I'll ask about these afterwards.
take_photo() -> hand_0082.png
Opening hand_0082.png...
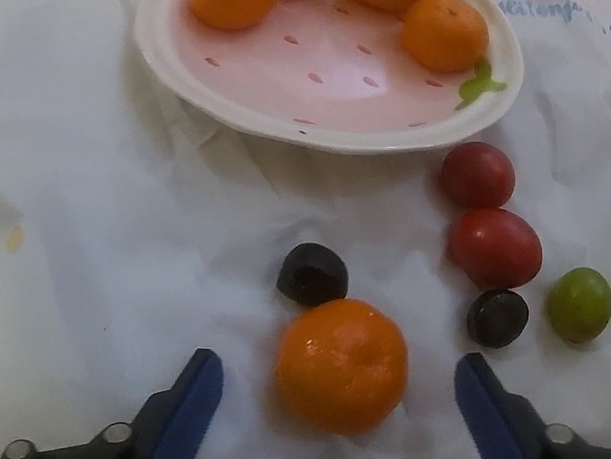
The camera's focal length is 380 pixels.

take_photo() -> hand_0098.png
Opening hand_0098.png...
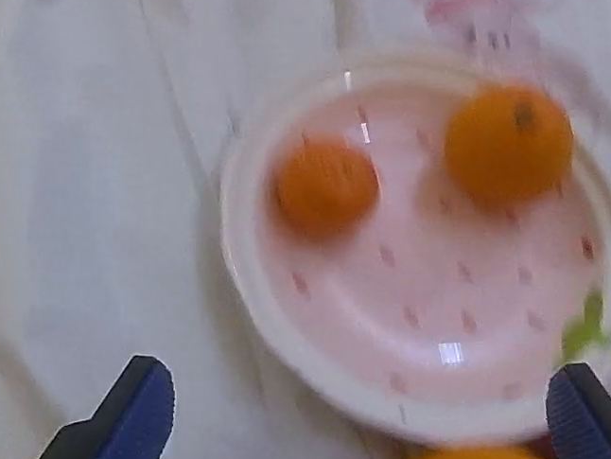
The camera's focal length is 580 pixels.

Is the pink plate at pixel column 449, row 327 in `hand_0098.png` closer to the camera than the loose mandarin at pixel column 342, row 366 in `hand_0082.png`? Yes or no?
no
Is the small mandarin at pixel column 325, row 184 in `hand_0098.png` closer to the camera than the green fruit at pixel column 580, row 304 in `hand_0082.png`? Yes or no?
no
